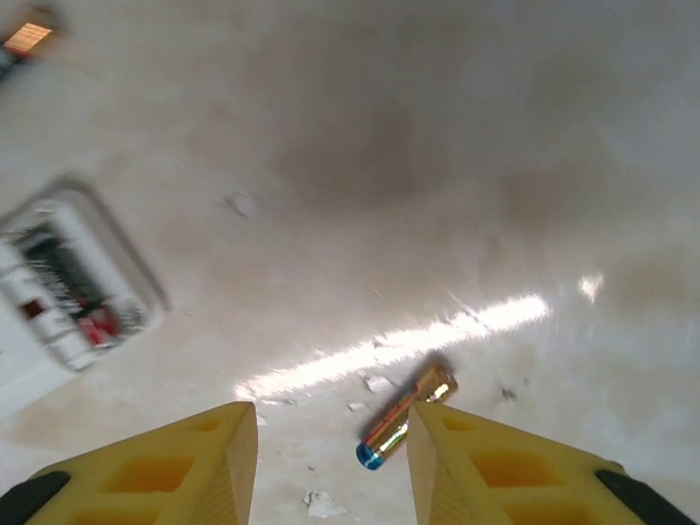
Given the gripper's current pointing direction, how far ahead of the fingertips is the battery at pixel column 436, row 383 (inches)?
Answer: 1.8
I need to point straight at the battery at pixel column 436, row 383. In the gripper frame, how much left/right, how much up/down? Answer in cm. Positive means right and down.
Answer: (3.4, 3.0)
